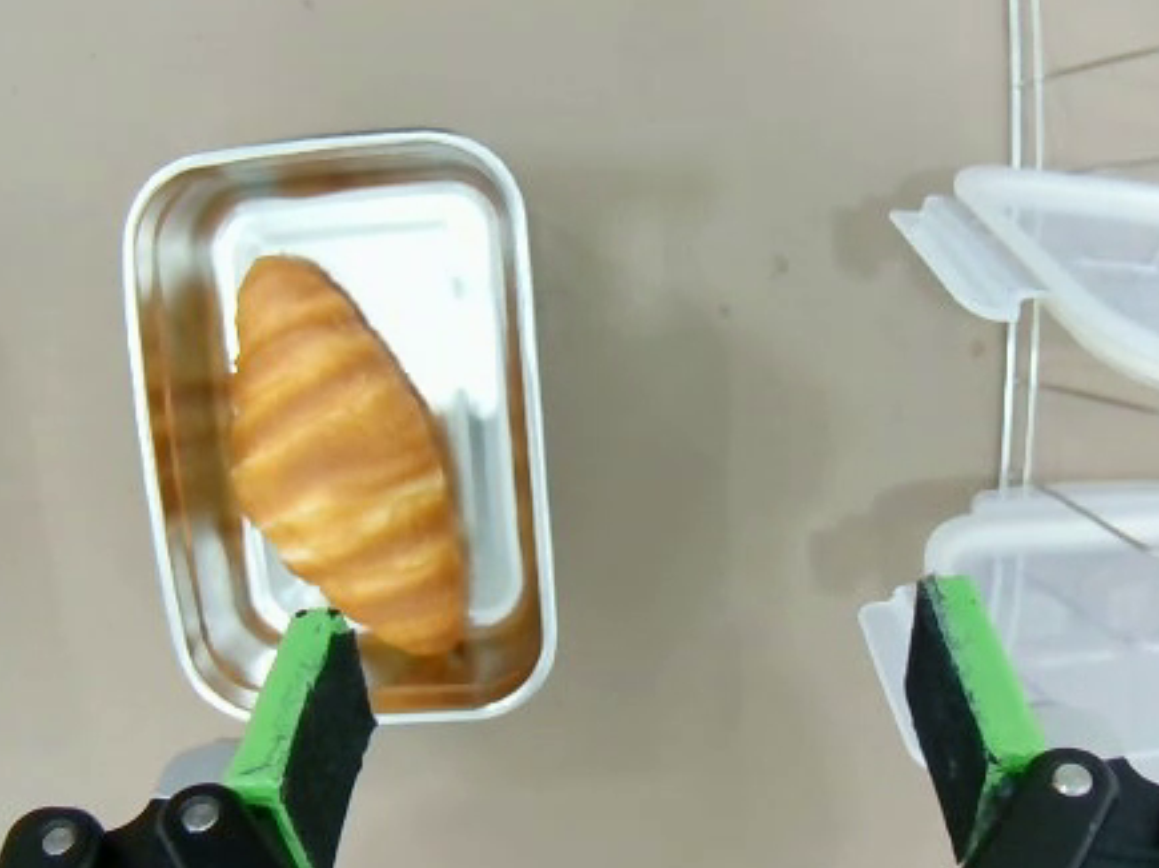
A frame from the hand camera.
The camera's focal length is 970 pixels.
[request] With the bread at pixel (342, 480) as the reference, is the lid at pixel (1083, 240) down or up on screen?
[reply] up
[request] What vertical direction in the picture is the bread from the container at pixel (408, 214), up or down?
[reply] down
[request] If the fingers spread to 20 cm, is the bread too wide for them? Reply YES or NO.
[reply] NO
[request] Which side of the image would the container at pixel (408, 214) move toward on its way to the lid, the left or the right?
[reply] right
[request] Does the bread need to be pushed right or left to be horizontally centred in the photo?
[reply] right
